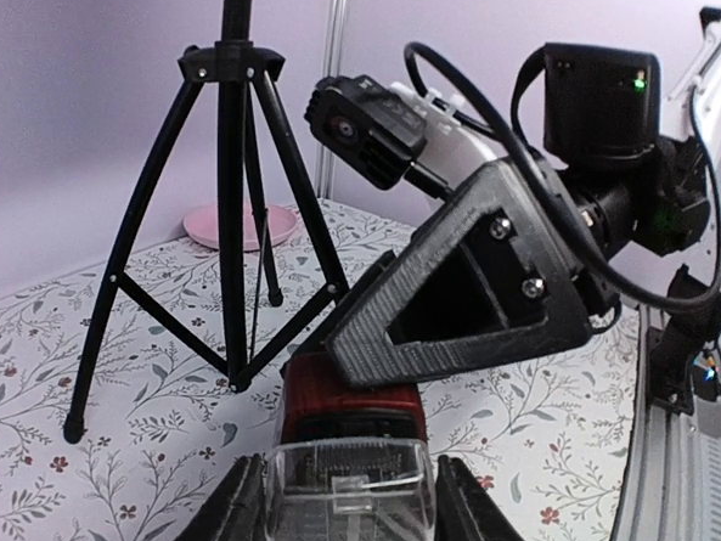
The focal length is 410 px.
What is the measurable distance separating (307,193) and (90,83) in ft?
1.521

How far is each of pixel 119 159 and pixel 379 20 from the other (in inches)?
23.14

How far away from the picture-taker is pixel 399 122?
163 millimetres

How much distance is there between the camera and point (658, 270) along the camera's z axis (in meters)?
0.614

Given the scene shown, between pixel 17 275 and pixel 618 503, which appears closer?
pixel 618 503

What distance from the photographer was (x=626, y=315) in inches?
23.02

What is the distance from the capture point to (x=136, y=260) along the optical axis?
1.876 feet

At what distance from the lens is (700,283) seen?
36.4cm

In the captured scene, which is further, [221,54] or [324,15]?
[324,15]

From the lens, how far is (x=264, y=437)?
325mm

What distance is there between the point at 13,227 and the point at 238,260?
0.413m

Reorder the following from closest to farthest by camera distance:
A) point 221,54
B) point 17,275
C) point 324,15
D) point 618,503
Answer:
point 221,54, point 618,503, point 17,275, point 324,15

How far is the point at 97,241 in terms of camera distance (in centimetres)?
56.0

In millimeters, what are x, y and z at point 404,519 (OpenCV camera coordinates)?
(10, 53, 77)

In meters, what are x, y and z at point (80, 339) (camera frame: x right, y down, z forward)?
(-0.316, 0.079, 0.391)

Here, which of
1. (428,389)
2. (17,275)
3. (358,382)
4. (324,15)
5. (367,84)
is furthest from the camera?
(324,15)

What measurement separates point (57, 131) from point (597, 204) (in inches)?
24.51

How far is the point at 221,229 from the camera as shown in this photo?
0.291 m

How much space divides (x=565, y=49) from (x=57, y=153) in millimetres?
606

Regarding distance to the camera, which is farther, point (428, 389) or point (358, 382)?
point (428, 389)

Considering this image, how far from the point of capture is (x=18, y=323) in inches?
15.31

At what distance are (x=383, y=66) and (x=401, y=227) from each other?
1.137 ft

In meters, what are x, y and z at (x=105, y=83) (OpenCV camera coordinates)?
(-0.371, -0.274, 0.484)
